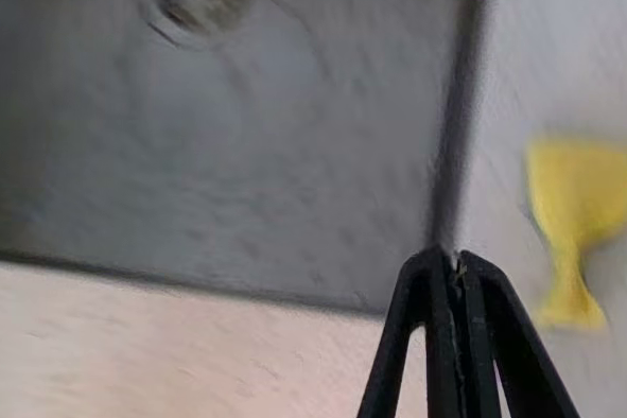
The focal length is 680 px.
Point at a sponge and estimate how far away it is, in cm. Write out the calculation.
Position in the image: (581, 203)
Endpoints: (588, 137), (588, 330)
Size in the image = 330 − 137 = 193 px
Actual size ≈ 10.4 cm
Depth = focal length × actual size ÷ size in the image = 680 × 10.4 ÷ 193 = 36.6 cm
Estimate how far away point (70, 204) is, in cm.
61.1
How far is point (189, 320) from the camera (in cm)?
37.4
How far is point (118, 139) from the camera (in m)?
0.617
